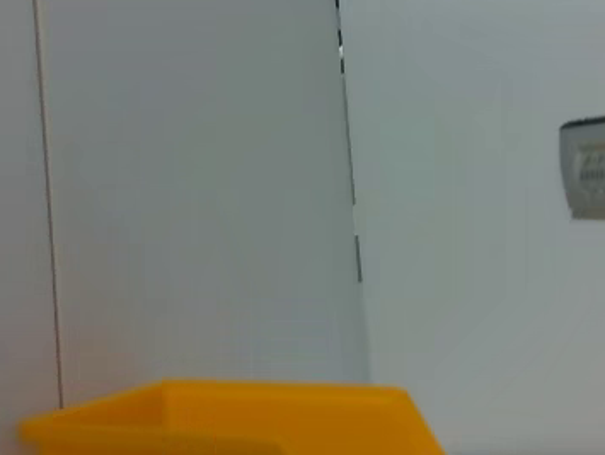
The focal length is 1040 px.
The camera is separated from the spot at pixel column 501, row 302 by 37.1 inches.
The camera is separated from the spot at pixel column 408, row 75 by 38.5 inches.
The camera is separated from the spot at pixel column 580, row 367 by 36.0 inches.
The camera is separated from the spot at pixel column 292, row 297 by 35.2 inches.
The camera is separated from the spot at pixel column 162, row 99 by 30.0 inches.
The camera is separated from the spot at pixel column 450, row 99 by 37.8 inches.
